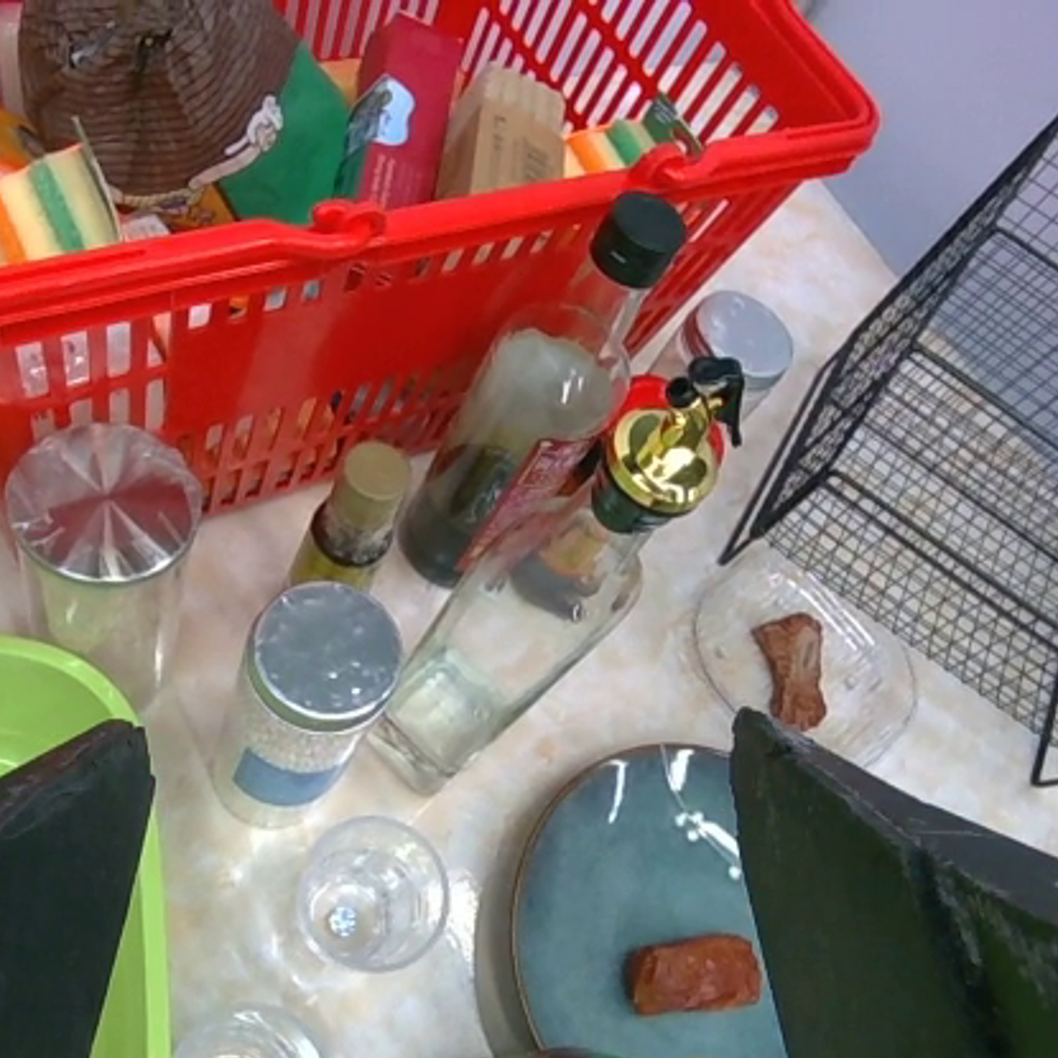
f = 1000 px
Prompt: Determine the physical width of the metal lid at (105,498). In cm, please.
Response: 6.8 centimetres

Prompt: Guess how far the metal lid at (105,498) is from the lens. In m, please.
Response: 0.362 metres

